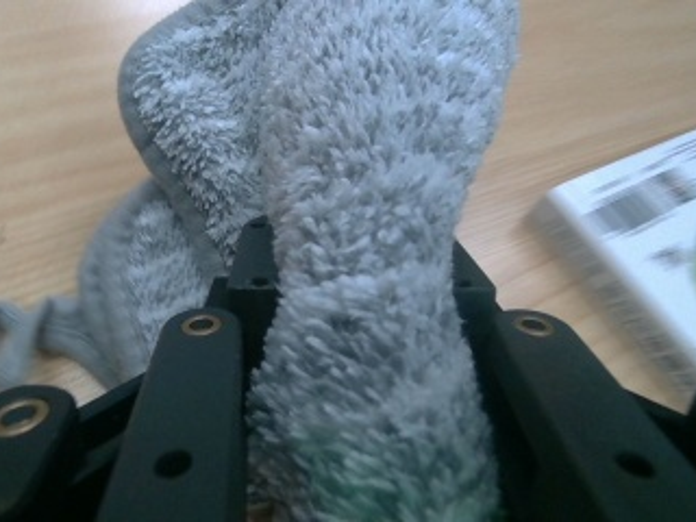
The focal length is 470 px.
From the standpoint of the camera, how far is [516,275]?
16.8 cm

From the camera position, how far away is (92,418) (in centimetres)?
6.6

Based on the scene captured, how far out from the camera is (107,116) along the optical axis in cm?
16.8

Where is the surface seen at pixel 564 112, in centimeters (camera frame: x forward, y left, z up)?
(21.7, -9.6, 6.6)

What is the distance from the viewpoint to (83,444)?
6.3 cm

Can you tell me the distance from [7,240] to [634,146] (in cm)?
24.6

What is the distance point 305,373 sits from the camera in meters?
0.070

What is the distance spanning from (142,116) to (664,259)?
0.167 m

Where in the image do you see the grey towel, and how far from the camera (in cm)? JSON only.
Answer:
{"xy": [373, 218], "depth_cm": 7.6}

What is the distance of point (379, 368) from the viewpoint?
0.068 meters

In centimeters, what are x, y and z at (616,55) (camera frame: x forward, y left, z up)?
(24.8, -13.5, 10.4)

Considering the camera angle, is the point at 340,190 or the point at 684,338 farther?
the point at 684,338

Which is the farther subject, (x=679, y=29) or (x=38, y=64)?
(x=679, y=29)

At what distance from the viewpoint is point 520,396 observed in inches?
2.55

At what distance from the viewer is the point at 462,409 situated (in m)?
0.068

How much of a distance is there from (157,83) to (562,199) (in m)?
0.134

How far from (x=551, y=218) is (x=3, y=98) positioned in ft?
0.669
